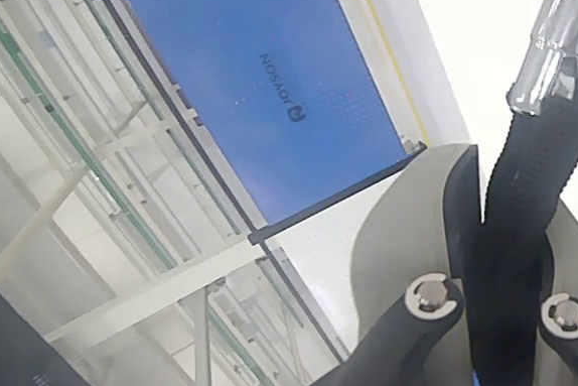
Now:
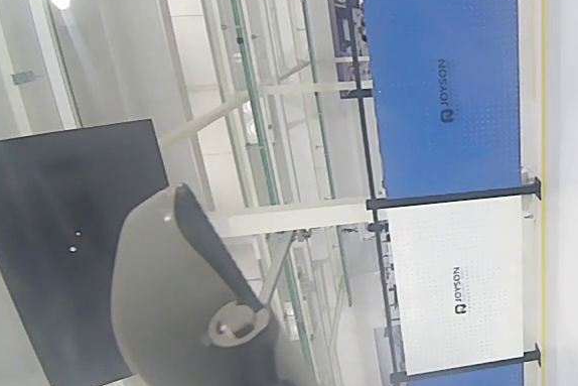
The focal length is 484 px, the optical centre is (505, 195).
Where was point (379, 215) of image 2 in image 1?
[269, 245]
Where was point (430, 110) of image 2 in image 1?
[278, 113]
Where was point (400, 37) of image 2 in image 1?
[206, 46]
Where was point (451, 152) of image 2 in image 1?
[321, 149]
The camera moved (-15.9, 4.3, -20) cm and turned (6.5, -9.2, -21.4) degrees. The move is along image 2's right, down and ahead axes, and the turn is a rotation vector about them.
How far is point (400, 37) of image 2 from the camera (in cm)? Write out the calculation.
Match in image 1: (206, 46)
Lens distortion: too large to triangulate
Estimated depth: about 285.2 cm
